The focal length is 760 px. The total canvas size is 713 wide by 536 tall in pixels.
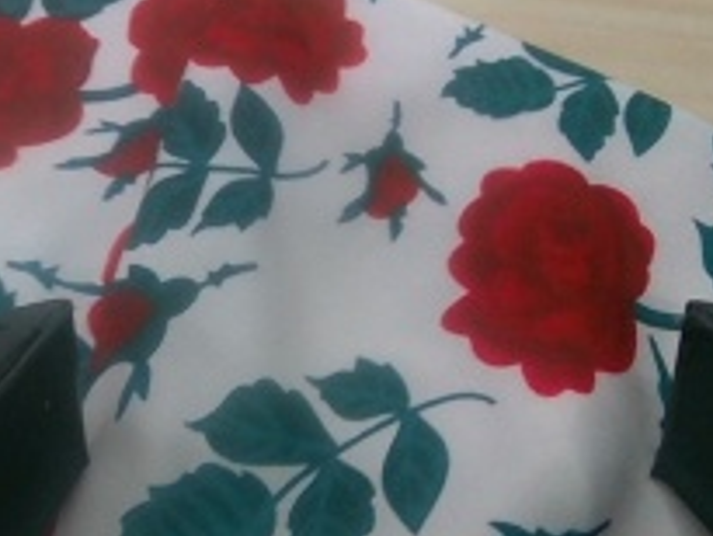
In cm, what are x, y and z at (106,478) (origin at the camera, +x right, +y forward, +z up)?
(-2.8, 8.3, -2.4)

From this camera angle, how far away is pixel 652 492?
0.318 feet

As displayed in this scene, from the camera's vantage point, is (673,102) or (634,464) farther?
(673,102)

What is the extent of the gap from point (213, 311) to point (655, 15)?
0.102 meters

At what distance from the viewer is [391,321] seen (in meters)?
0.112

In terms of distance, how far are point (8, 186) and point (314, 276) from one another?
0.053m

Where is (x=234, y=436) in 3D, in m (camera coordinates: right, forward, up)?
(-0.016, 0.099, -0.022)

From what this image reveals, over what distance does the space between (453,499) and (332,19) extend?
89 mm

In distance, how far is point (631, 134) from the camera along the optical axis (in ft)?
0.432

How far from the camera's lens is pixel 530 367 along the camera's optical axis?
0.108 metres

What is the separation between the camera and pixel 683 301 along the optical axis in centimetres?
11.7

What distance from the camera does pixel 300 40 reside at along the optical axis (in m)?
0.137

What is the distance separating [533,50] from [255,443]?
8.8 cm

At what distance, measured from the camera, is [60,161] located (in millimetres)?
123

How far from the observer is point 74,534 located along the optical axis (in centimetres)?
8.0

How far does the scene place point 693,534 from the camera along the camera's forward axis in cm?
8.6

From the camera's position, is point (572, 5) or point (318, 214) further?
point (572, 5)

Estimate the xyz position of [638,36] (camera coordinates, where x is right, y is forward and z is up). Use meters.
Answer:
(0.052, 0.146, 0.043)

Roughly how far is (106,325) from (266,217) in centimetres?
3.0

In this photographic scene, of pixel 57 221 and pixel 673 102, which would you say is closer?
pixel 57 221

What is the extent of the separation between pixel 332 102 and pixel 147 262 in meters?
0.043
